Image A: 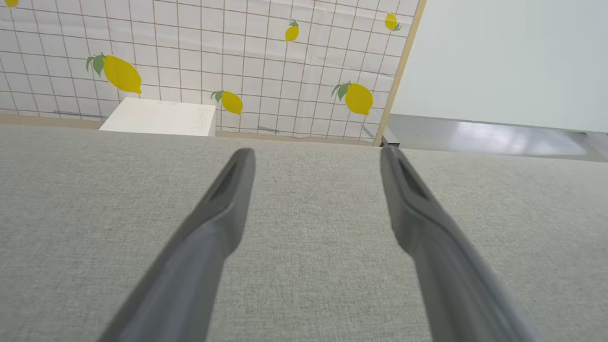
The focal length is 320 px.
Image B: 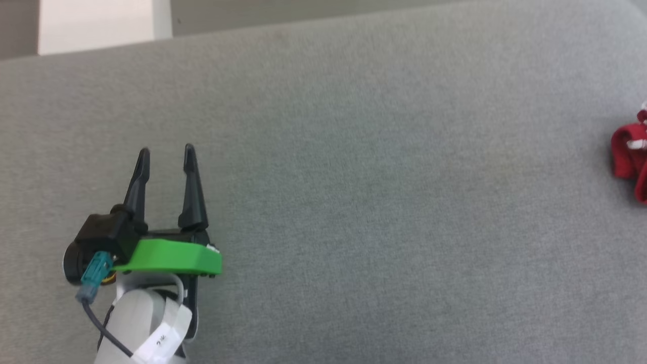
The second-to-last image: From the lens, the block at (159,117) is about 718 millimeters away.
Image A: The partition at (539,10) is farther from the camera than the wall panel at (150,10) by 270 millimeters.
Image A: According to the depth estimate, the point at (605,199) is 336 millimeters from the camera.
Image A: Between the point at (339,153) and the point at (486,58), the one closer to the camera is the point at (339,153).
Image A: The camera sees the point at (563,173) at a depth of 379 millimeters.
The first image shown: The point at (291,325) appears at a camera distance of 175 millimeters.
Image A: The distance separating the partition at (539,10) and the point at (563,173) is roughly 838 millimeters.
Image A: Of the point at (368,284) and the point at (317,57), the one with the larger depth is the point at (317,57).
